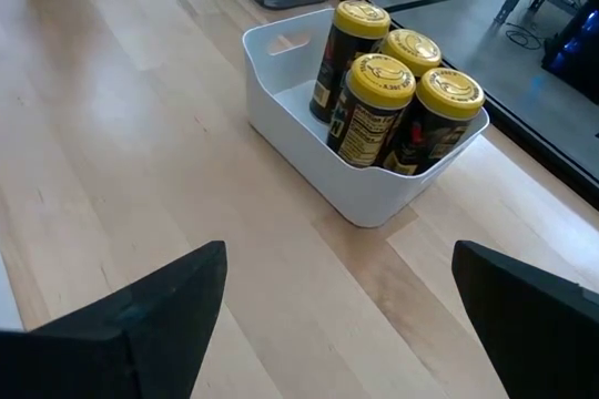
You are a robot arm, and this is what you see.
**Question:** What is the vector from the point where the gripper's fingertips close together to the yellow-lidded round spice jar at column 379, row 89? Camera axes: x right, y down, z forward. Unit: m.
**Answer:** [0.038, -0.094, 0.137]

